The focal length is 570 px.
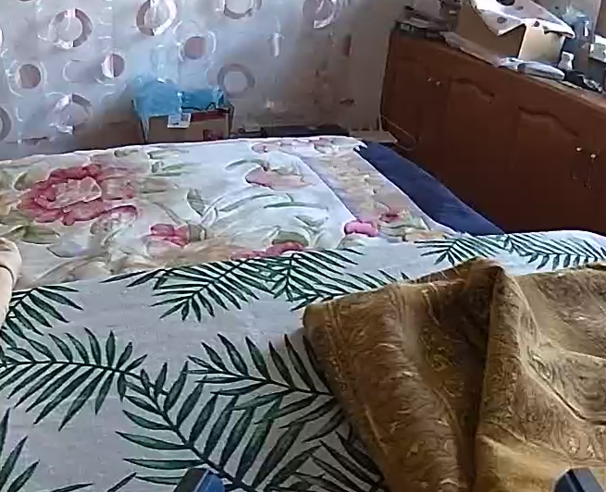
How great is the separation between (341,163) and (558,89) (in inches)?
26.47

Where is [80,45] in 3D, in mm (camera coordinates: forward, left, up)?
(1768, 763, 695)

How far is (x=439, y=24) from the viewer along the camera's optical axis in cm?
196.3

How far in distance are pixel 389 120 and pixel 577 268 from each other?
6.429 feet

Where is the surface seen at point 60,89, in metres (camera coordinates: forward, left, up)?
(1.803, 0.838, 0.558)

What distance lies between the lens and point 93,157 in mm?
1301

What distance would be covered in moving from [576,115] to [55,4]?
5.397ft

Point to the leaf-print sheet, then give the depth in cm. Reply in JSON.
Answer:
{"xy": [218, 382], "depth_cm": 28.9}

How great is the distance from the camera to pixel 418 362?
27.2cm

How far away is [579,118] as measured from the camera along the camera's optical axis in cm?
141.1

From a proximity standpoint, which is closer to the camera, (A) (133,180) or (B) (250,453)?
(B) (250,453)

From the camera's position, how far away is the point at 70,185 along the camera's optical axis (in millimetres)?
1170

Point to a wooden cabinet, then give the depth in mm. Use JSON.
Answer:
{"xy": [588, 160], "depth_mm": 1398}

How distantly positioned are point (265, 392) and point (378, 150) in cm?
130.6

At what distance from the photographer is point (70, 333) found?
1.041ft

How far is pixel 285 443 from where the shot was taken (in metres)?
0.255

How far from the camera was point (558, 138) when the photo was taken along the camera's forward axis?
58.73 inches

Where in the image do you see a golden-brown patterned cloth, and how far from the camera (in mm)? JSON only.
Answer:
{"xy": [588, 382], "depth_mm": 263}

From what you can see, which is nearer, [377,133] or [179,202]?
[179,202]

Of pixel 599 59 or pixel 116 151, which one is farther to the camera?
pixel 599 59
